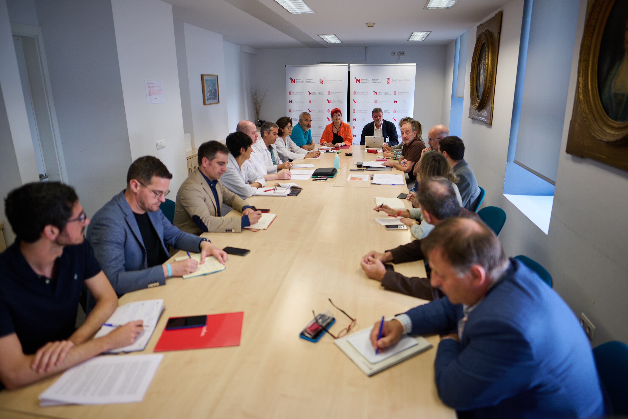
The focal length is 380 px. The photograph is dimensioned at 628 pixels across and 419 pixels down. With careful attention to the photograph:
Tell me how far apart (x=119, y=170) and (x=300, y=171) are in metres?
2.16

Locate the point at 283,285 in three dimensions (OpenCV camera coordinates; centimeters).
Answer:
(-17, 41, 203)

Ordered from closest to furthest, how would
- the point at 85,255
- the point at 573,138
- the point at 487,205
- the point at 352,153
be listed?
1. the point at 85,255
2. the point at 573,138
3. the point at 487,205
4. the point at 352,153

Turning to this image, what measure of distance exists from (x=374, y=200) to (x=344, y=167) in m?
1.80

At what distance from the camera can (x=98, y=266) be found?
5.97 feet

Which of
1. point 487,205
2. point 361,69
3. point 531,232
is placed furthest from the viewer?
point 361,69

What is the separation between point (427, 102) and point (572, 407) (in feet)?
33.4

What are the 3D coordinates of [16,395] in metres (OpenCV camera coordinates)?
(-1.03, 0.64, 1.30)

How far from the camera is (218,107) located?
7.88m

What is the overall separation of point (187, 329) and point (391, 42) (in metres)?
9.33

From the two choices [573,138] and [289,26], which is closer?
[573,138]

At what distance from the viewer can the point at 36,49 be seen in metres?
3.88

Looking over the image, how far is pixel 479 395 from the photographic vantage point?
44.8 inches

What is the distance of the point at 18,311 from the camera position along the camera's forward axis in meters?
1.46

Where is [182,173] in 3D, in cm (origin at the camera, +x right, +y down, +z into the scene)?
(-195, -53, 562)

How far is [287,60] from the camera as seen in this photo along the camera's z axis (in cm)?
1067

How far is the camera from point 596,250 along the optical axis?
2.37 meters

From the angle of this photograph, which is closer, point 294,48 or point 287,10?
point 287,10

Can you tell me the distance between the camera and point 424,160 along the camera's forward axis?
117 inches

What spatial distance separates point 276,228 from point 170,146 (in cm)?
300

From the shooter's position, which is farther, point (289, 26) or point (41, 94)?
point (289, 26)

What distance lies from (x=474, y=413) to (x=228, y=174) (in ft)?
9.74

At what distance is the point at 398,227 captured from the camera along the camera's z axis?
288 centimetres
